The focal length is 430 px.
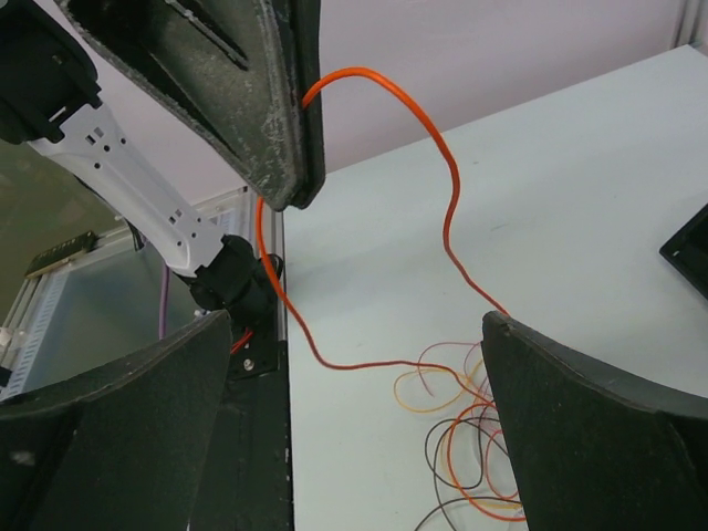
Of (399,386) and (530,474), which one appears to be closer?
(530,474)

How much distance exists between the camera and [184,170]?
792 mm

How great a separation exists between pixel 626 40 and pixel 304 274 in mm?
654

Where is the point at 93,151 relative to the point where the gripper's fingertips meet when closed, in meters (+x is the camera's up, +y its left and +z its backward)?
(0.122, 0.237, -0.235)

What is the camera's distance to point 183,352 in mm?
107

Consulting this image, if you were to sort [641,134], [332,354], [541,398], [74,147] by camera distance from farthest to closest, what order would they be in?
[641,134] → [332,354] → [74,147] → [541,398]

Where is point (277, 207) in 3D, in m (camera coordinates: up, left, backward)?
(0.016, 0.022, -0.114)

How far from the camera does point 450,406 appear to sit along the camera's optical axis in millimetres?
460

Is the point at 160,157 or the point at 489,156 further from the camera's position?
the point at 160,157

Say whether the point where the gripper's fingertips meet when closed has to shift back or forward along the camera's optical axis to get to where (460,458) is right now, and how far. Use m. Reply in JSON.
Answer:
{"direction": "forward", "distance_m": 0.276}

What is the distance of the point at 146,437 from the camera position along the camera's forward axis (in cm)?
8.9

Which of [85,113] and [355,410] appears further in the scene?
[355,410]

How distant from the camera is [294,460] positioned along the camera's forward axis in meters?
0.479

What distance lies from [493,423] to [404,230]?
298 mm

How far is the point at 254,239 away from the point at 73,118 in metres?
0.375

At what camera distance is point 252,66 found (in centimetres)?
10.4

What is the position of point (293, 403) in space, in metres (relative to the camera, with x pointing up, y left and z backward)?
(-0.163, 0.079, -0.523)

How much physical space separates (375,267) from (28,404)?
546 millimetres

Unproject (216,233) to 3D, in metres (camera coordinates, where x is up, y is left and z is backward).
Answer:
(0.039, 0.164, -0.497)

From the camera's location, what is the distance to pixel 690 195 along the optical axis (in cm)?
51.8

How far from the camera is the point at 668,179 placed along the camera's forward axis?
54.2cm

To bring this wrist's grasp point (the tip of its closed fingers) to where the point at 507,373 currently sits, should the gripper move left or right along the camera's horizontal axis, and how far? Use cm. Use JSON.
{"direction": "right", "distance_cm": 4.4}

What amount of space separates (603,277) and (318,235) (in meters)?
0.402

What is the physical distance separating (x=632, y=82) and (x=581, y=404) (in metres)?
0.770

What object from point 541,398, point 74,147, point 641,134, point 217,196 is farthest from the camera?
point 217,196

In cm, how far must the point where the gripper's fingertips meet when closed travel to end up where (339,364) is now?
39.9

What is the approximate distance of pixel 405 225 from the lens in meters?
0.640
